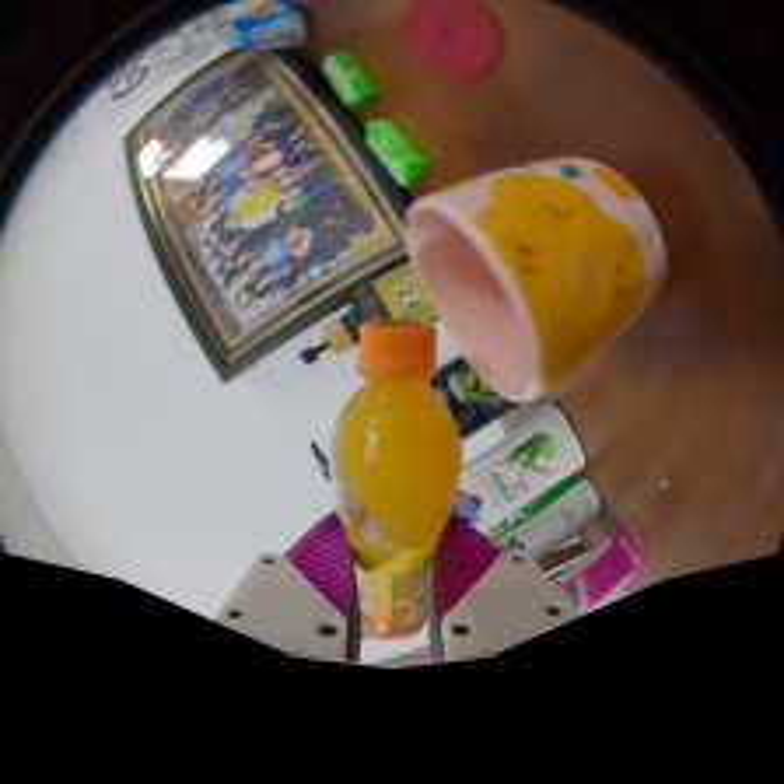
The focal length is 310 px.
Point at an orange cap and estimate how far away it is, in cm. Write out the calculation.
Position in the image: (400, 348)
Opposite edges: (397, 323), (397, 376)
Size in the image = 376 - 323 = 53 px
Physical size ≈ 1.5 cm
Depth = focal length × physical size / size in the image = 310 × 1.5 / 53 = 8.8 cm
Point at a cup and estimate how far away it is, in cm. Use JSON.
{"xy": [544, 274], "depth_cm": 7.5}
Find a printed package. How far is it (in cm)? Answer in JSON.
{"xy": [533, 463], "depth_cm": 27.3}
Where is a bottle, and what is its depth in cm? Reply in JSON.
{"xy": [393, 474], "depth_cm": 8.8}
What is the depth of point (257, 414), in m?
0.481
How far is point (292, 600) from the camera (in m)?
0.070
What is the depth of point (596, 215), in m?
0.074
